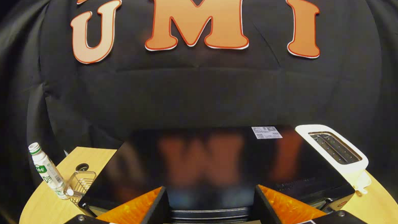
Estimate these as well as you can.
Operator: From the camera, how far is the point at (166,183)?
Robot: approx. 16.3 centimeters
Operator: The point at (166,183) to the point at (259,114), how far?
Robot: approx. 49.5 centimeters
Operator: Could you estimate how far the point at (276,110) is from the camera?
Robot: approx. 56.8 centimeters
